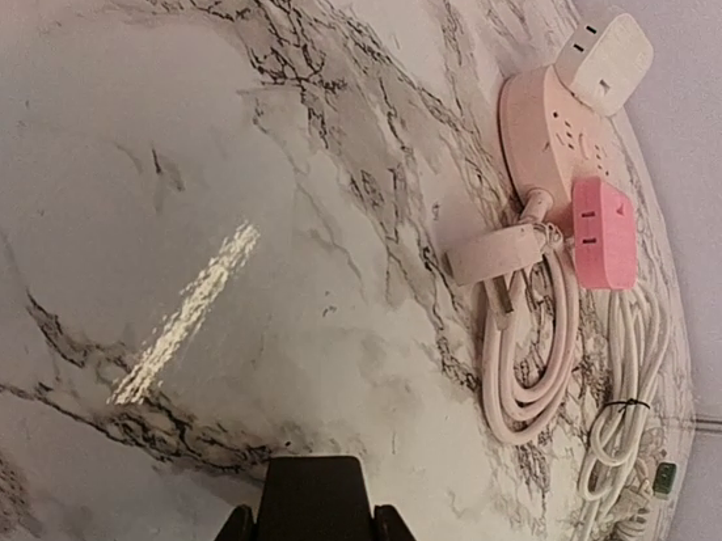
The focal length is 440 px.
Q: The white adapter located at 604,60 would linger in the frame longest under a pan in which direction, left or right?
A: right
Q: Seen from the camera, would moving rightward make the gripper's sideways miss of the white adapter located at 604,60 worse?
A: no
